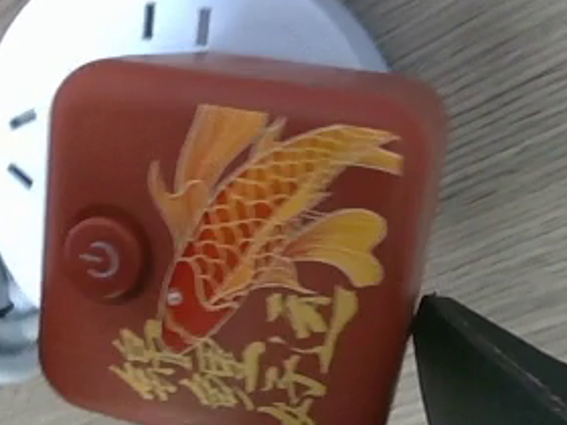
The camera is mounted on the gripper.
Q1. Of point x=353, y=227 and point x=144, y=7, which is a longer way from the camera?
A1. Point x=144, y=7

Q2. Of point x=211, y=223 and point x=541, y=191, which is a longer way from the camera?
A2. Point x=541, y=191

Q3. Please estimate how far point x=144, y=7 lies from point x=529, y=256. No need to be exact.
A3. Approximately 10cm

